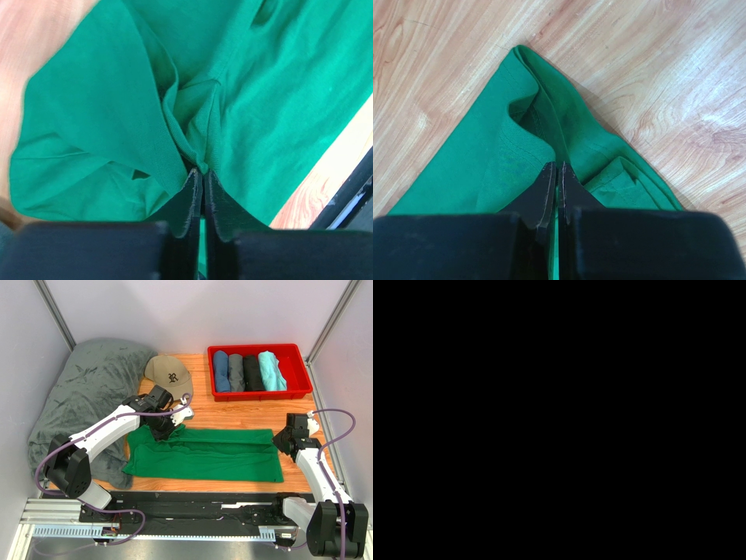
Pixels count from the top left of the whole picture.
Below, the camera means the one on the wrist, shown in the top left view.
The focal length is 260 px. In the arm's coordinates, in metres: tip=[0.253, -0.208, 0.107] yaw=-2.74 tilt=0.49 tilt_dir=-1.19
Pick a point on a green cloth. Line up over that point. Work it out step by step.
Green cloth: pixel (282, 88)
Where the gripper would land: (204, 141)
Offset right in the image ≈ 0.066 m
Offset up in the image ≈ 0.036 m
Image right, in the arm's axes = (cos(yaw), sin(yaw)) = (cos(-2.74), sin(-2.74)) = (-0.920, -0.391)
Image up, in the arm's axes = (-sin(yaw), cos(yaw)) = (0.391, -0.920)
Move = offset right · image right + offset up · image up = 0.066 · (-0.920, -0.391) + 0.036 · (0.391, -0.920) = (-0.047, -0.059) m
New position = tip + move = (0.253, -0.208) + (-0.047, -0.059) = (0.206, -0.267) m
Length of the move = √((-0.047)² + (-0.059)²) = 0.075 m
Lined up before the move (within 0.02 m)? 0.075 ≥ 0.02, so no
